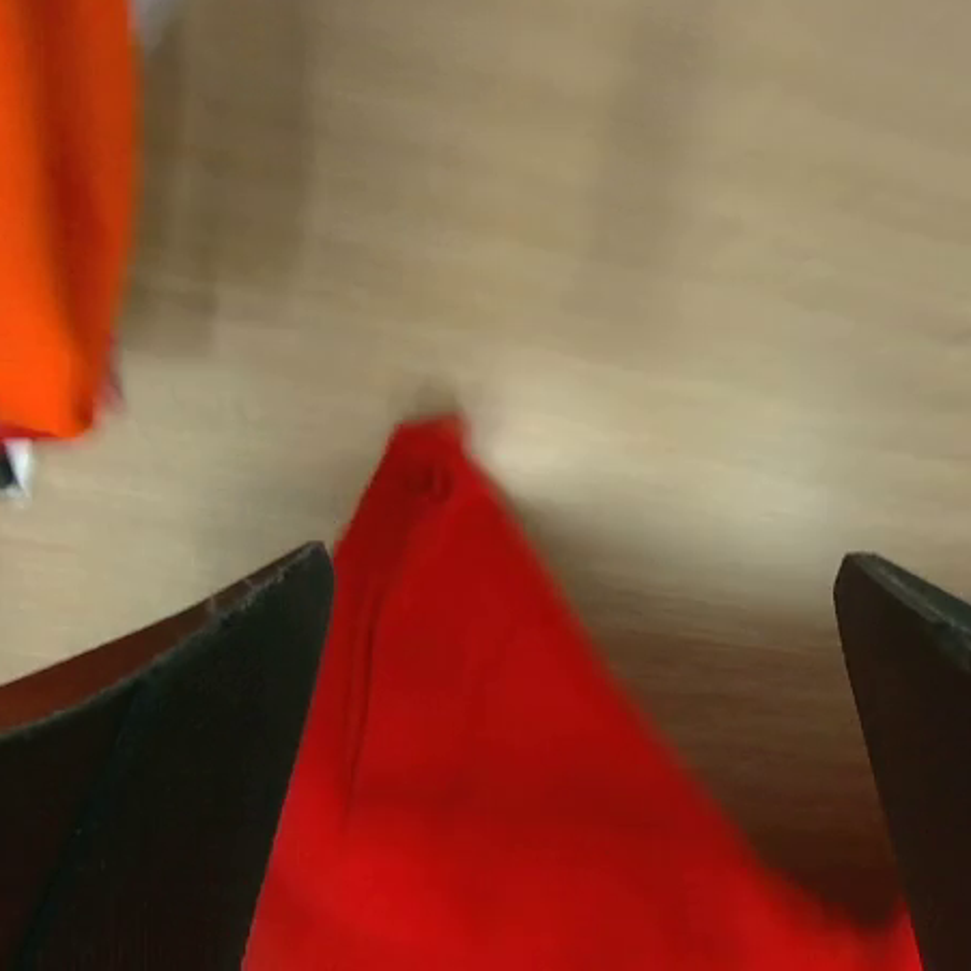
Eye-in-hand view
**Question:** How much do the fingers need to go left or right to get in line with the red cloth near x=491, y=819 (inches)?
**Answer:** 1.8 in to the left

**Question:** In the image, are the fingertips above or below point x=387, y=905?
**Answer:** above

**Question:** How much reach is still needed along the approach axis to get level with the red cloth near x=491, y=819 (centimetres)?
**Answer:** about 2.9 cm

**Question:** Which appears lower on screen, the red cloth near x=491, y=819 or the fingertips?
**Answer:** the red cloth near x=491, y=819

